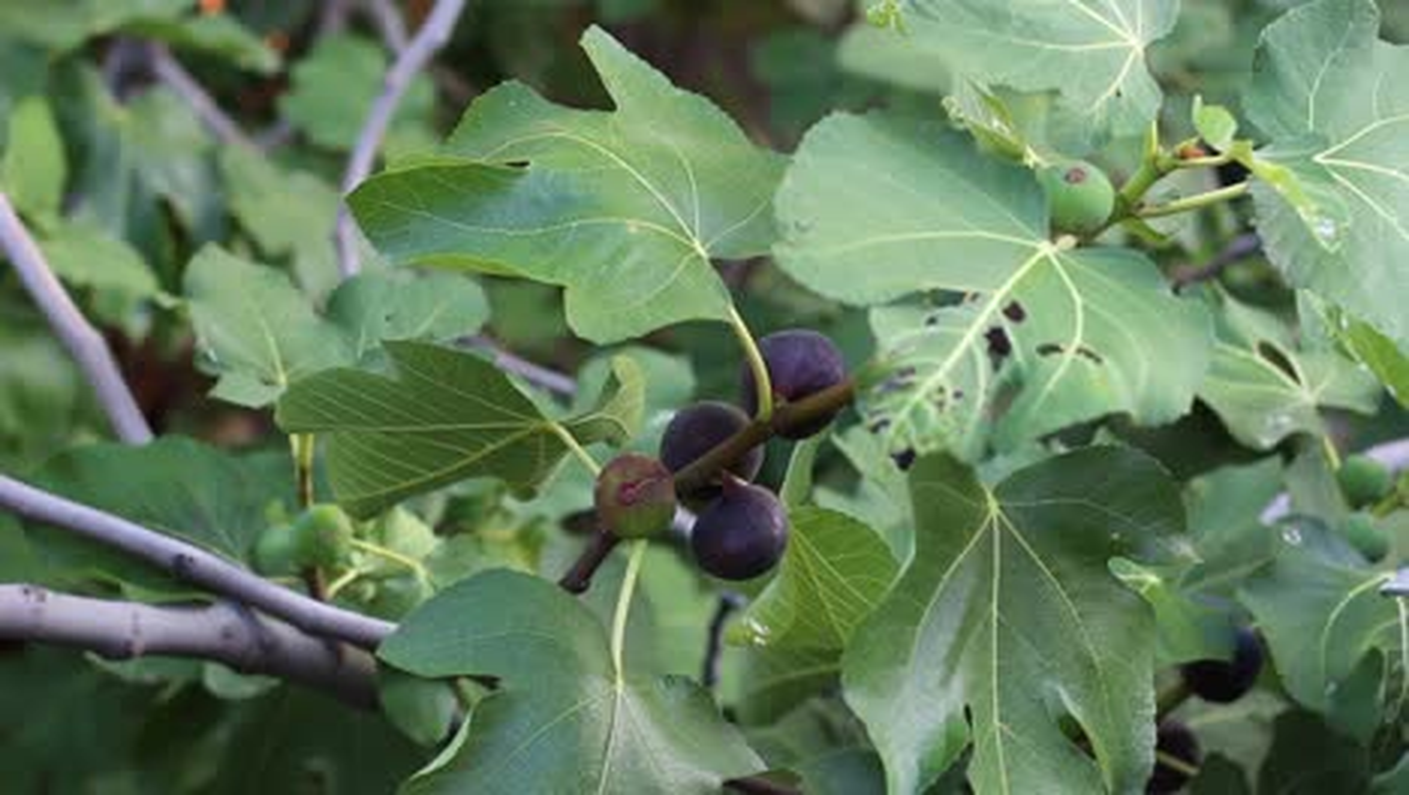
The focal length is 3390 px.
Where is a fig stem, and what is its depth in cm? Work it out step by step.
Location: (763, 435)
Opposite edges: (675, 483), (853, 383)
Size in the image = √((853 − 675)² + (483 − 383)²) = 204 px
Actual size ≈ 7.2 cm
Depth = focal length × actual size ÷ size in the image = 3390 × 7.2 ÷ 204 = 119.6 cm
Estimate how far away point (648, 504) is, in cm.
120.0
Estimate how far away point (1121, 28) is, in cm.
117.7
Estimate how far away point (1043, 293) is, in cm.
110.7
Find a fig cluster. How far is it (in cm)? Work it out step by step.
Location: (730, 489)
Opposite edges: (645, 537), (832, 344)
Size in the image = √((832 − 645)² + (537 − 344)²) = 269 px
Actual size ≈ 9.4 cm
Depth = focal length × actual size ÷ size in the image = 3390 × 9.4 ÷ 269 = 118.5 cm
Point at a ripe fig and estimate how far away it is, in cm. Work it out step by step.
Location: (796, 374)
Opposite edges: (781, 435), (808, 332)
Size in the image = √((808 − 781)² + (435 − 332)²) = 106 px
Actual size ≈ 3.6 cm
Depth = focal length × actual size ÷ size in the image = 3390 × 3.6 ÷ 106 = 115.1 cm
